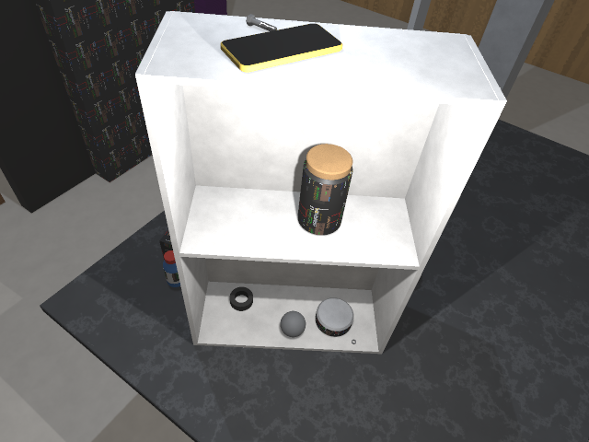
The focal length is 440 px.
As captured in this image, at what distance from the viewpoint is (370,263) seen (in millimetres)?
732

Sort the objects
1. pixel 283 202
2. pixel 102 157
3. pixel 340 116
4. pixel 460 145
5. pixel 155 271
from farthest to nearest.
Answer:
pixel 102 157
pixel 155 271
pixel 283 202
pixel 340 116
pixel 460 145

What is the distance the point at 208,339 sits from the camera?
963 mm

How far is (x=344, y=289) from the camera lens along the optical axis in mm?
1075

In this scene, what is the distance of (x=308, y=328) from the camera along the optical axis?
3.275 feet

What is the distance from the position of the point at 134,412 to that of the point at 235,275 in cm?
77.9

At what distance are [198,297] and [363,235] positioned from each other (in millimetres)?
387

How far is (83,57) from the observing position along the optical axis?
5.731ft

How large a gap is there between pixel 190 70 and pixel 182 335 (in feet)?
2.142

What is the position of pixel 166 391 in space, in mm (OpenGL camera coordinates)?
(-260, -346, -891)

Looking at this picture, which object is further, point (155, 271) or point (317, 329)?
point (155, 271)

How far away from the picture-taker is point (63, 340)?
5.339 ft

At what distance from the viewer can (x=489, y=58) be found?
2.150 metres

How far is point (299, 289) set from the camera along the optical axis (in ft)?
3.497

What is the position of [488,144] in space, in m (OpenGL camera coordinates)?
(0.676, 0.268, -1.533)

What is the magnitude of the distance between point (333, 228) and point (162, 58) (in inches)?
15.26

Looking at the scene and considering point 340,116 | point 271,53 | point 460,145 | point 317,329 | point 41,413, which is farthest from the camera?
point 41,413

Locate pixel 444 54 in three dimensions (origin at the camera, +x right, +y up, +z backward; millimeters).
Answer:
(193, 213, -564)

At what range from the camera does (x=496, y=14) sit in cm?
201.9

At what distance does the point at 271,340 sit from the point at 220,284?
0.622ft

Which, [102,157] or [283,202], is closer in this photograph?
[283,202]

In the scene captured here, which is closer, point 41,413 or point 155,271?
point 155,271

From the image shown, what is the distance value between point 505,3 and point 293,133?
5.799 ft
